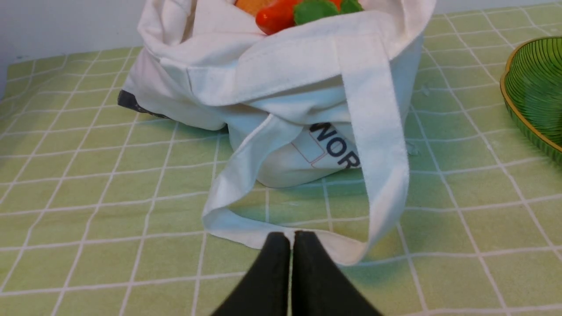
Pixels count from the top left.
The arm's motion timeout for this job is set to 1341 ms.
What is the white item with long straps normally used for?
Carrying groceries or other belongings.
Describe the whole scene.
A white tote bag with dark lettering slumps on a pale green tiled surface, its strap looping toward the camera. Red, orange and green items show at the top of the bag, and part of a round green object is at the right edge. Dark gripper fingers poke in from the bottom.
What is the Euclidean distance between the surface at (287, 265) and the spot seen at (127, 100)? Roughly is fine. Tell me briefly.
Approximately 12 inches.
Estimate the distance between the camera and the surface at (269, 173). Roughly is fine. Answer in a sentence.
It's roughly 11 inches from the lens.
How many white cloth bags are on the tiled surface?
There is one white cloth bag.
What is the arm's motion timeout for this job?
The motion timeout is 1341 ms.
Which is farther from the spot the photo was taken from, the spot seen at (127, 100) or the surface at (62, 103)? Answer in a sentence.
The surface at (62, 103) is further away.
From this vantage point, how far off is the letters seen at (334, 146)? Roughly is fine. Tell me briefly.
Estimated at 10 inches.
